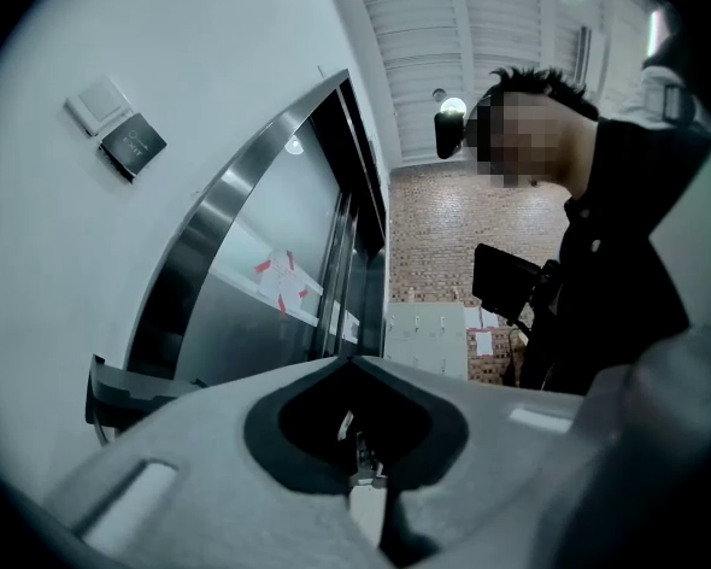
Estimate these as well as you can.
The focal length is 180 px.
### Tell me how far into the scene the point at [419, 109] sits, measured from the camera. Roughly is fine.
297 centimetres

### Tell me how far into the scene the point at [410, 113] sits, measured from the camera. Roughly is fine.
310 centimetres

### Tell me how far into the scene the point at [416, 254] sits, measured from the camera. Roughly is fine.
279 centimetres

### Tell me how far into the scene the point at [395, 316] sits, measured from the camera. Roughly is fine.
207 centimetres

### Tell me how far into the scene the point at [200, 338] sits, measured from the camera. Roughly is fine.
42 centimetres

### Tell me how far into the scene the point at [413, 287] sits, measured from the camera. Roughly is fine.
256 centimetres

